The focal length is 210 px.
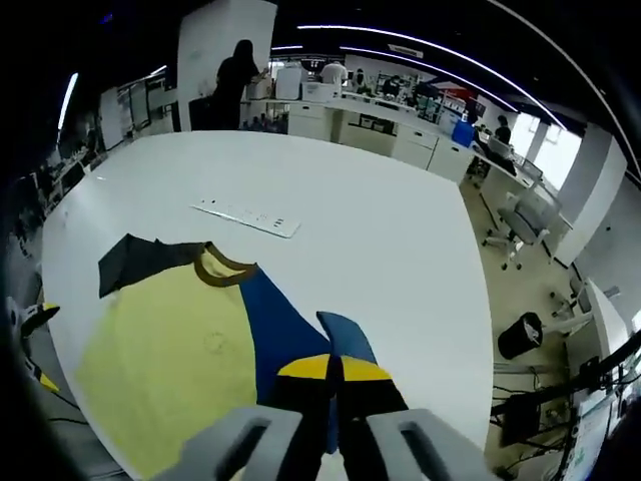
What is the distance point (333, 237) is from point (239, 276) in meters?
0.196

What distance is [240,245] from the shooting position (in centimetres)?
38.2

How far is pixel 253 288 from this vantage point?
31.7cm

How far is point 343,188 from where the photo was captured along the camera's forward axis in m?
0.560

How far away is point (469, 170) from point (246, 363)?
4.383 meters

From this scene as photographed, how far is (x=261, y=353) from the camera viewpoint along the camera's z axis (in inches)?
9.90

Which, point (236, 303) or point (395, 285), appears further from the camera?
point (395, 285)

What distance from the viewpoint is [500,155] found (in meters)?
1.560

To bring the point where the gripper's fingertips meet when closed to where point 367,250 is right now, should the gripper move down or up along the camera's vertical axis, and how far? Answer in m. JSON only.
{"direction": "up", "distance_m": 0.071}

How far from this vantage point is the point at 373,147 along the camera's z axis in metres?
3.131

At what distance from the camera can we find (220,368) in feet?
0.747

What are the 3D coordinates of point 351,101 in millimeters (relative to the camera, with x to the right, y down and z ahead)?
(259, -2022, 2182)

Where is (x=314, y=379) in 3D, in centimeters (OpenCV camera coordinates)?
(-0.7, 5.2, 7.9)

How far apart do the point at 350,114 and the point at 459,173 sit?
291.0 centimetres

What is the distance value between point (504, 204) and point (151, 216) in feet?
8.800

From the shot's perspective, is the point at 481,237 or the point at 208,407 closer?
the point at 208,407

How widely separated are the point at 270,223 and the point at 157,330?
30.6 centimetres

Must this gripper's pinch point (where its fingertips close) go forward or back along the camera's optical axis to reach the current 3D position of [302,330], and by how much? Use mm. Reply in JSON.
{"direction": "forward", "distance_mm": 157}

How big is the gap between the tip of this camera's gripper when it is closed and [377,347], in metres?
0.184

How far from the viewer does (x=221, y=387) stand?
0.696 ft

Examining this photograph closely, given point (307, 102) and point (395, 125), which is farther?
point (395, 125)

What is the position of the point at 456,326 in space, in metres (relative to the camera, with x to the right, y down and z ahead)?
(0.225, 0.123, 0.319)

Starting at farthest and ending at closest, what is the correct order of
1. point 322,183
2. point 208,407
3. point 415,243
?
point 322,183
point 415,243
point 208,407

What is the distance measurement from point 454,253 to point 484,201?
288.3 centimetres

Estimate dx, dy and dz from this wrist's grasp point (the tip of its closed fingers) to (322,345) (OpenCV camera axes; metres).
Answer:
(-0.024, 0.066, 0.149)

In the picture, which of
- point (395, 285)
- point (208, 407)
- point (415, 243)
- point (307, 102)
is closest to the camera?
point (208, 407)

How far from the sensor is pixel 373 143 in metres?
3.280
